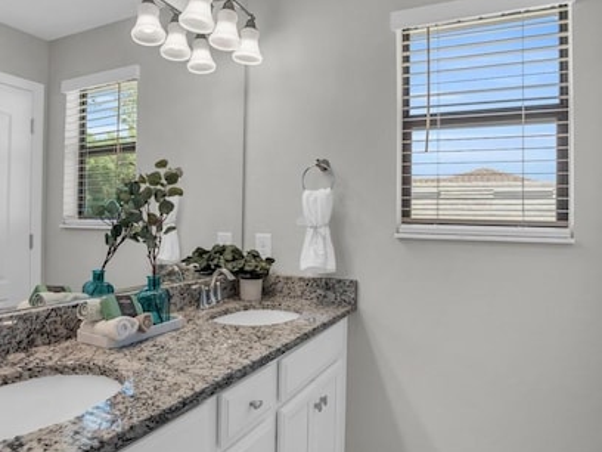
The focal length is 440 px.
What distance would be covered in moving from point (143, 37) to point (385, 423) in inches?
76.2

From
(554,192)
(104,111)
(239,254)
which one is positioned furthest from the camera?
(239,254)

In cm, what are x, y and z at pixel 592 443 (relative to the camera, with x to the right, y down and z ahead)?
(109, 82, 173)

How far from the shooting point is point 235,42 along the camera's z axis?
1.99 m

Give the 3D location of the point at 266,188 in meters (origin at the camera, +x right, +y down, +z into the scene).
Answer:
(-0.18, -0.20, 2.28)

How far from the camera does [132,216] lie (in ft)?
5.19

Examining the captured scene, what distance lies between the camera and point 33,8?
1230 mm

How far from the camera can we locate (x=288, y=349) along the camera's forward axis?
1.46 metres

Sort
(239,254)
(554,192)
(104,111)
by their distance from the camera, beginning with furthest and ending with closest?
(239,254) > (554,192) > (104,111)

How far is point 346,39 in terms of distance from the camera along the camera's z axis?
2.11 m

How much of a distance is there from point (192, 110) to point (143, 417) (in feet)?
4.82

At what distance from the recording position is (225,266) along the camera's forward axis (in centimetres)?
210

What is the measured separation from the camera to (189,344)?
1.38m

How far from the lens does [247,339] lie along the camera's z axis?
1.47 meters

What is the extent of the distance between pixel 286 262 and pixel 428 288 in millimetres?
692

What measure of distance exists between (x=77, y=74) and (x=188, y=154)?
0.66m

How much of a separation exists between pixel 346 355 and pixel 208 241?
0.85m

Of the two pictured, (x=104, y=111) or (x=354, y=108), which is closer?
(x=104, y=111)

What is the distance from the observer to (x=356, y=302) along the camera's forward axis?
2095mm

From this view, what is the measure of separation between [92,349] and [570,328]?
1.71 metres

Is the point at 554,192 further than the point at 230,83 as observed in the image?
No

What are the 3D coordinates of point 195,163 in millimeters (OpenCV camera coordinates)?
(-495, -292, 2035)

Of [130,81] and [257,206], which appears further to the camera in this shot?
[257,206]
